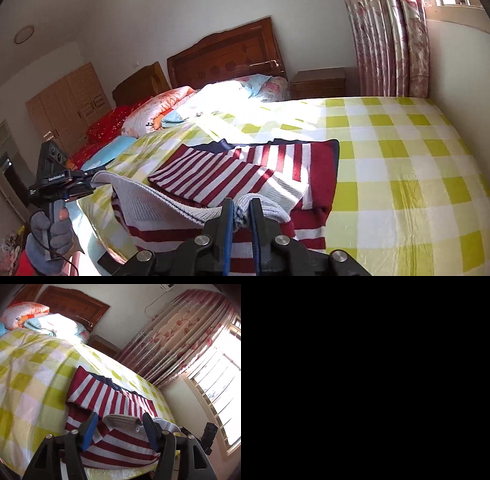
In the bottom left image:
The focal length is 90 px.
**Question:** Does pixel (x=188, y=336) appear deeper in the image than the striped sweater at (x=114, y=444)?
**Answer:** Yes.

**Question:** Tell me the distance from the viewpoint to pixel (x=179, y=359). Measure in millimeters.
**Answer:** 652 mm.

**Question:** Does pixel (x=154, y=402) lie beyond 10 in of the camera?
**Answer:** Yes.

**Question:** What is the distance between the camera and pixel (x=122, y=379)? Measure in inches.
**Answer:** 18 in.

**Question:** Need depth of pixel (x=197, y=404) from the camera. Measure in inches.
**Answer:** 20 in.

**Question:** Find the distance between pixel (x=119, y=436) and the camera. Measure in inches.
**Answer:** 8 in.

